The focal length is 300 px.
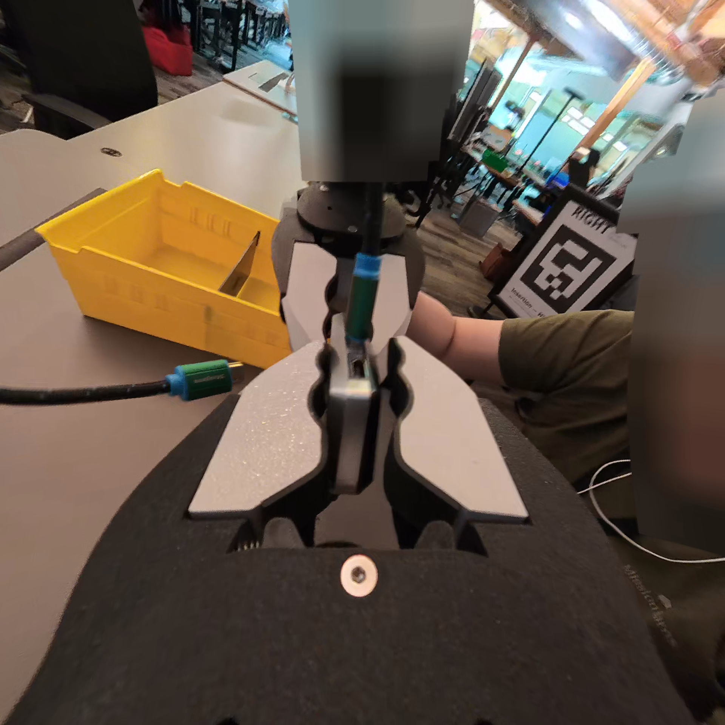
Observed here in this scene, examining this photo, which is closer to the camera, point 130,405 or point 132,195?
point 130,405

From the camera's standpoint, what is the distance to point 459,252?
135.11 inches

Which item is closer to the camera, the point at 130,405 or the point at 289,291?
the point at 289,291

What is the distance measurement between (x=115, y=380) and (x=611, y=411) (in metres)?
0.550

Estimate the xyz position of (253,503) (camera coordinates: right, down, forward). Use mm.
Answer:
(-23, 29, 63)

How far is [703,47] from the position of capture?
403.0cm

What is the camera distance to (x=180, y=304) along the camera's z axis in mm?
317

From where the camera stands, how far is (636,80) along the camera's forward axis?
440.3 centimetres

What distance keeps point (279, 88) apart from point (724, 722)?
2.481 meters

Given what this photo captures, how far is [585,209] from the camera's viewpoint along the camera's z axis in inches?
25.92

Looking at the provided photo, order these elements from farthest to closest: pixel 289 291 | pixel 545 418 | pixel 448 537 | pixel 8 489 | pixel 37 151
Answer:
pixel 37 151 > pixel 545 418 > pixel 8 489 > pixel 289 291 > pixel 448 537

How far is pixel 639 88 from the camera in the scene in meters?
4.491

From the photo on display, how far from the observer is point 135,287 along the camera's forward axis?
0.303 m

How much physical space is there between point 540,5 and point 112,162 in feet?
21.203

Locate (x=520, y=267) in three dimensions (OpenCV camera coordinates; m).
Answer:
(0.413, -0.248, 0.797)

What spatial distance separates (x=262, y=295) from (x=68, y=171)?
379 mm

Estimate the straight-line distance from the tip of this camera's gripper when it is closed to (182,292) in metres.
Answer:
0.249

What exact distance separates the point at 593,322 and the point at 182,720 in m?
0.482

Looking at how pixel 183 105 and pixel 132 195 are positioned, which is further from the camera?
pixel 183 105

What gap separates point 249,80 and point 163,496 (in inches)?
86.59

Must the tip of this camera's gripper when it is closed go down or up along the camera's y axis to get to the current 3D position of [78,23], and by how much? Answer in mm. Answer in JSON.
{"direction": "up", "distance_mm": 972}

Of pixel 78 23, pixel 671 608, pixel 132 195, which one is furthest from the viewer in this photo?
pixel 78 23

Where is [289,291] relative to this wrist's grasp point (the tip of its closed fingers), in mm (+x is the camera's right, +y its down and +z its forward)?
(-38, -30, 21)

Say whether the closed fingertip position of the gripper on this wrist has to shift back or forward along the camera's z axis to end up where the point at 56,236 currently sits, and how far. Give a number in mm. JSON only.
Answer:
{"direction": "forward", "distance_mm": 137}

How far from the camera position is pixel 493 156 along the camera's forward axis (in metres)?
3.684

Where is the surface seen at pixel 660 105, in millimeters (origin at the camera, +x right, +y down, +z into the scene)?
(4557, -3922, 4649)

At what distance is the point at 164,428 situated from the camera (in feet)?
0.979
